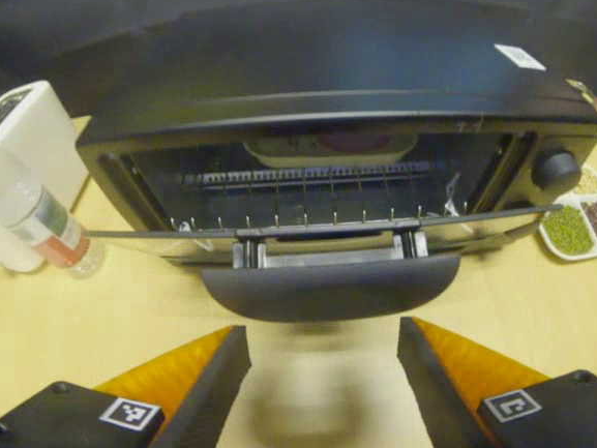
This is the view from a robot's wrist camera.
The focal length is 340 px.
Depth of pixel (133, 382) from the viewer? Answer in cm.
9.4 cm

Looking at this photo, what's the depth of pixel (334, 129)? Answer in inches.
5.8 in

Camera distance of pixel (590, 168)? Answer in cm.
31.0 cm

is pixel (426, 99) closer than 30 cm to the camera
Yes

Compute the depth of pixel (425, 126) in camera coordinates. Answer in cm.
14.5 cm

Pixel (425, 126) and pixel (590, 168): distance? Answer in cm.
36.9 cm

